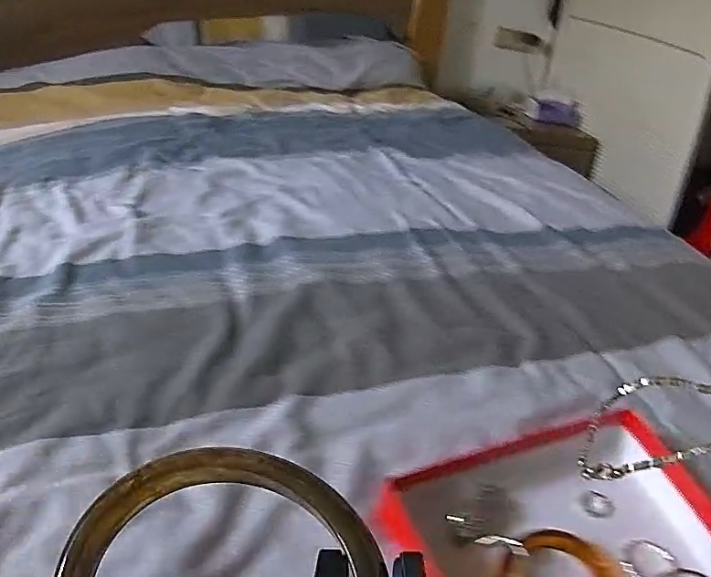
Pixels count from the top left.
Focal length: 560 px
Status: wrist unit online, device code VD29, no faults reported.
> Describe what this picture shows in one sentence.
A bed with striped bedding fills most of the view, with a brown ring-shaped object and a red-edged box of jewellery in the foreground and a bedside table with a purple item on it in the background.
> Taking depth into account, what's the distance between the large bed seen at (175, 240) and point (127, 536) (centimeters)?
39.6 centimetres
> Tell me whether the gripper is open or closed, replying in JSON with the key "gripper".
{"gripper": "open"}
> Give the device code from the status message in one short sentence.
The device code is VD29.
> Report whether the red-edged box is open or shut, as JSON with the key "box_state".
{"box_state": "open"}
